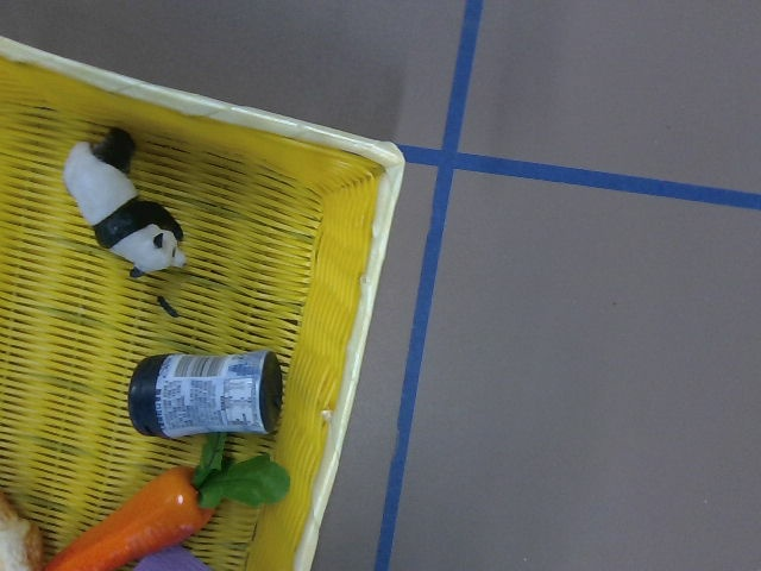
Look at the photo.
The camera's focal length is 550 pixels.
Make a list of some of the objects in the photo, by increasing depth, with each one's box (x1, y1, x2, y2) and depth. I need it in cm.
panda figurine: [63, 127, 185, 277], 29.8 cm
black labeled bottle: [128, 350, 283, 438], 30.7 cm
orange toy carrot: [45, 434, 289, 571], 33.0 cm
yellow woven basket: [0, 38, 403, 571], 33.3 cm
brown bread piece: [0, 492, 44, 571], 33.5 cm

